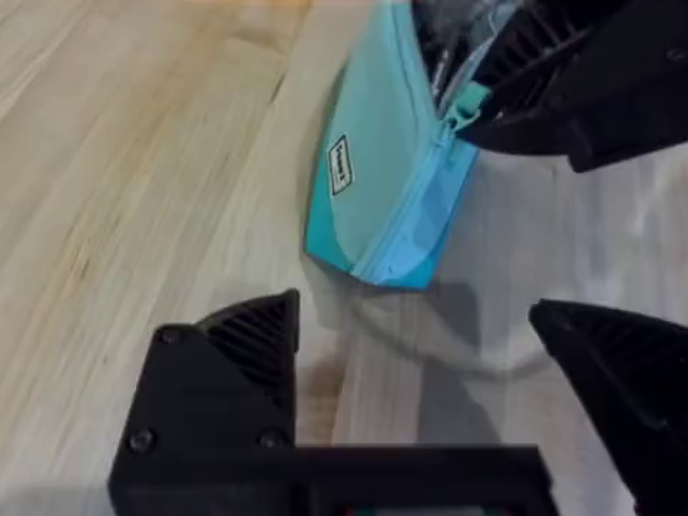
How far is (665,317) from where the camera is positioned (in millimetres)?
362

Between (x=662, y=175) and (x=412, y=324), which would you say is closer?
(x=412, y=324)

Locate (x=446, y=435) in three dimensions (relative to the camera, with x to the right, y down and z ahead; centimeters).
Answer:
(5.3, 9.3, 27.8)

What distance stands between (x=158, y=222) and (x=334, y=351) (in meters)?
0.12

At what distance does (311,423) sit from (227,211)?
129 millimetres

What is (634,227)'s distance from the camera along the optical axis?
0.39 metres

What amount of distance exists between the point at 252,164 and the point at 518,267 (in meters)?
0.18

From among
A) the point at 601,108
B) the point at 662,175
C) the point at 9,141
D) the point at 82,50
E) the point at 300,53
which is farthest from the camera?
the point at 662,175

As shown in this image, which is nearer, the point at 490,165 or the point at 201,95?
the point at 201,95

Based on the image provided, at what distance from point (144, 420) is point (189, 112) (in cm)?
25.8

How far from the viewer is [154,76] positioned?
332 millimetres

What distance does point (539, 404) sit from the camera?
303 millimetres

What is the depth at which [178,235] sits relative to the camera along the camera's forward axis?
0.29 m

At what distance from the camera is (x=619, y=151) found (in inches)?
7.78

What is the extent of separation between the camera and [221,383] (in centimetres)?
12.1

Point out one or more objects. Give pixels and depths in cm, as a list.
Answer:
- bag [387, 172]: 25.6 cm

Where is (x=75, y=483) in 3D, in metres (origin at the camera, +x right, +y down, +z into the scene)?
(-0.117, 0.099, 0.219)

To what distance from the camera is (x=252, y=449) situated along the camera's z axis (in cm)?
10.2
